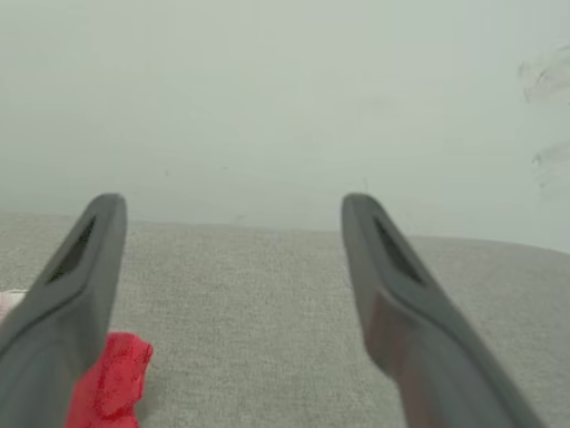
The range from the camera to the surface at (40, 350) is 7.4 cm.
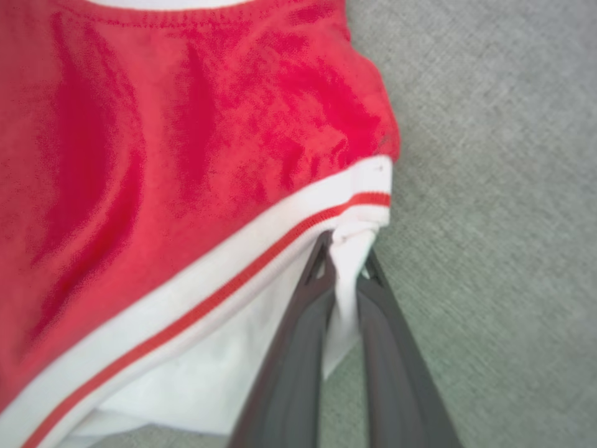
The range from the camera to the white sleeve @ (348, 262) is 8.2 cm.
